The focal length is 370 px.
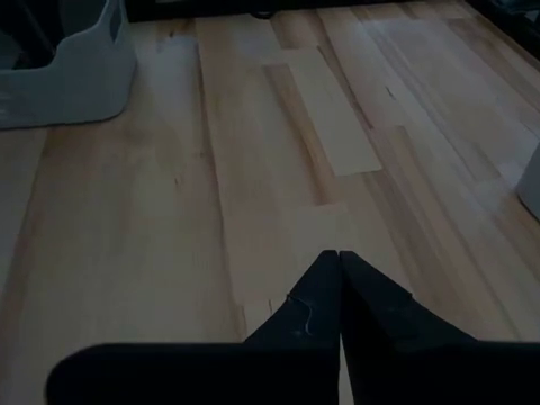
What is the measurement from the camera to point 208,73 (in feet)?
1.281

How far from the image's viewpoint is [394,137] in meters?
0.319

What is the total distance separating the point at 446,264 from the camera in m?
0.235

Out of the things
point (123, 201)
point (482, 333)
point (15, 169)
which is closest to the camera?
point (482, 333)

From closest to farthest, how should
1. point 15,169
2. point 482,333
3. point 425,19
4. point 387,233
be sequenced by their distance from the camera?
point 482,333 → point 387,233 → point 15,169 → point 425,19

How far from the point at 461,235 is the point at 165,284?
0.204 meters

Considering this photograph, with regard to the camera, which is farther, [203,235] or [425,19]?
[425,19]

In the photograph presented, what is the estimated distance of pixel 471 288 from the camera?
0.223 metres

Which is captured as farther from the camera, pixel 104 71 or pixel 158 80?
pixel 158 80

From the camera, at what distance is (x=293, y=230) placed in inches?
10.18

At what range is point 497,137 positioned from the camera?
0.314m

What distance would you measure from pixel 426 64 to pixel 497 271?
26.0 cm

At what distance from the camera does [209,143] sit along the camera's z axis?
32.0 cm

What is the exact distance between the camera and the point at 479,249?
242 millimetres

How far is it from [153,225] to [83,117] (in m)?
0.140

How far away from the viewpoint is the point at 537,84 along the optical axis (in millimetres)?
364

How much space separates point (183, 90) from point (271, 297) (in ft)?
0.785

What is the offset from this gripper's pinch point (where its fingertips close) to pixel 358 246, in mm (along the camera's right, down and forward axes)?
(41, 11, 140)

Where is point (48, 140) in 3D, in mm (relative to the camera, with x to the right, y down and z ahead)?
(-188, -53, 328)

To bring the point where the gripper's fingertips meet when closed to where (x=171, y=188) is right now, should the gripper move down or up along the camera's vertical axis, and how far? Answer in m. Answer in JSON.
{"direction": "up", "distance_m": 0.030}

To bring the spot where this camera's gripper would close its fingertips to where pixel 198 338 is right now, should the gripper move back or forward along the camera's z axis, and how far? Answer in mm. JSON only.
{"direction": "forward", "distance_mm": 105}

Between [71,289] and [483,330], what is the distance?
0.828 ft

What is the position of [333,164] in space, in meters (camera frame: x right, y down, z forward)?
(0.053, -0.031, 0.299)

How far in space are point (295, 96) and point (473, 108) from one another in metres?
0.176

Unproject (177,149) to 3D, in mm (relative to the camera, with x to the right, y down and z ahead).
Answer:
(-77, -45, 316)

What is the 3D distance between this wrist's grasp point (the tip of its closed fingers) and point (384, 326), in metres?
0.047
